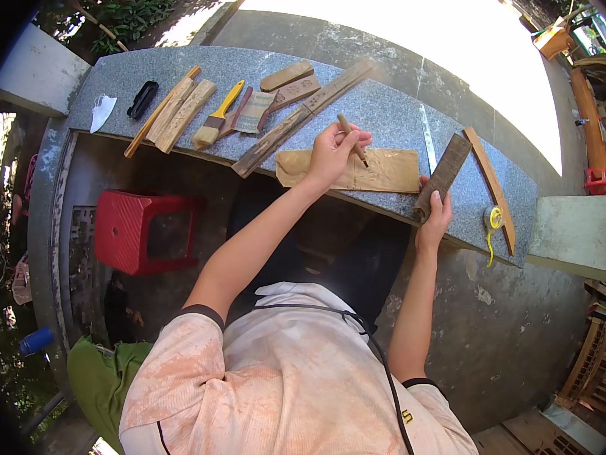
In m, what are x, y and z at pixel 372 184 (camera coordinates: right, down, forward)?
(0.146, -0.093, 0.474)

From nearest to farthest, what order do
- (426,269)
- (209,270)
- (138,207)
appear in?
(209,270), (426,269), (138,207)

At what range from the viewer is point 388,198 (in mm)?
487

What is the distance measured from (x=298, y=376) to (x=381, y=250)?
436mm

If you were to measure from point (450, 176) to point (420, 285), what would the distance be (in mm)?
230

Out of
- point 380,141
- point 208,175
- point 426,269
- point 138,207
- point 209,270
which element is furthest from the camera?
point 208,175

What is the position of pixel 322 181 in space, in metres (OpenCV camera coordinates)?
(0.032, -0.078, 0.390)

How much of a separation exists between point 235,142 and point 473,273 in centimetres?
156.3

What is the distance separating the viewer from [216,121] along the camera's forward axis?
44.8 cm

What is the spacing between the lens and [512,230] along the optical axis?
1.608 feet

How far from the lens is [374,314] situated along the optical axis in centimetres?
56.1

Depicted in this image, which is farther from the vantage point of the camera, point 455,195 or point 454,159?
point 455,195

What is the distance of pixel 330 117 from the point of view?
48.0 centimetres

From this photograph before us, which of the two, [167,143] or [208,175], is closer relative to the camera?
[167,143]

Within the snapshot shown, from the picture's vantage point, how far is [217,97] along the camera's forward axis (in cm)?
47.4

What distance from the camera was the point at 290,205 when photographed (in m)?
0.392

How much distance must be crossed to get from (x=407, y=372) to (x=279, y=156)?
20.10 inches

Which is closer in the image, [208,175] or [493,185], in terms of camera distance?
[493,185]

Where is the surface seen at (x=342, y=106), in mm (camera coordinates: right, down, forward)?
(86, -279, 480)

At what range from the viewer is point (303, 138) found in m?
0.481

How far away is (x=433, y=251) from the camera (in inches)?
16.62

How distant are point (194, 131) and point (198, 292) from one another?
368 mm

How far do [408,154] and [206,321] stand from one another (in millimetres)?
509
